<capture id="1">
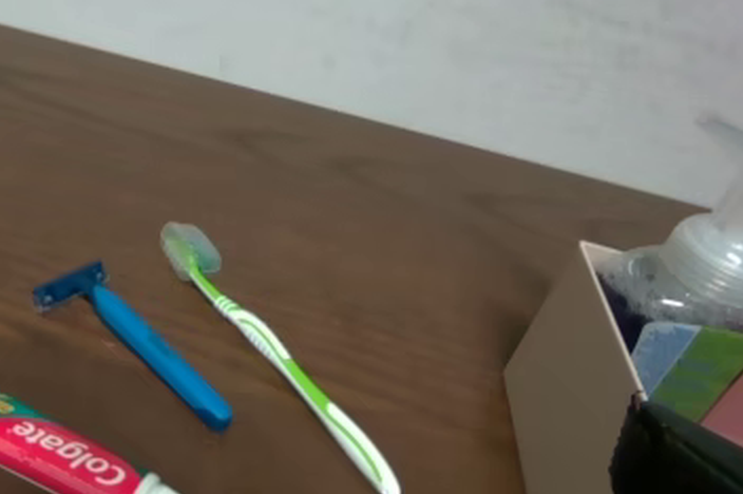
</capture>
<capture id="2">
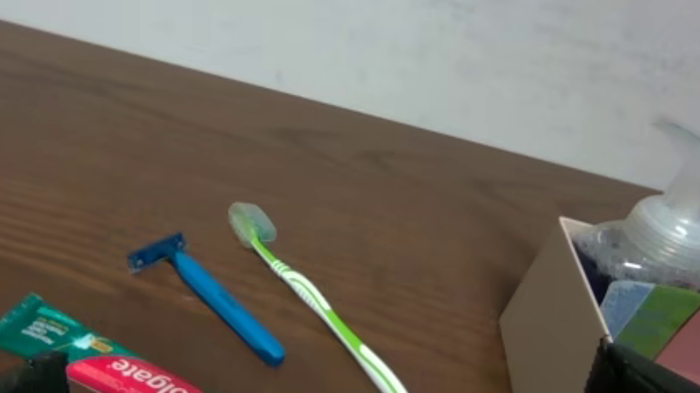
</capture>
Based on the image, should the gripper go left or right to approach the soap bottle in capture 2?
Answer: right
